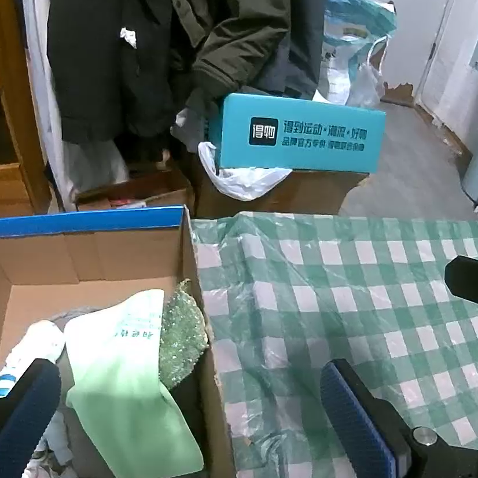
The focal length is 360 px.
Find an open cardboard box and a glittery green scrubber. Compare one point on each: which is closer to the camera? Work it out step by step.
Open cardboard box: at (87, 273), depth ≈ 40.5 cm
Glittery green scrubber: at (185, 337), depth ≈ 27.6 cm
Depths: 27.6 < 40.5
Closer: glittery green scrubber
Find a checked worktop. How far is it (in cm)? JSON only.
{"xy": [335, 290], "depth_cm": 42.3}
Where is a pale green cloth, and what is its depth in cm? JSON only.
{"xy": [127, 394], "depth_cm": 27.6}
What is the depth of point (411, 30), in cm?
125.6
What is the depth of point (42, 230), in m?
0.34
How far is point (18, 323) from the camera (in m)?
0.38
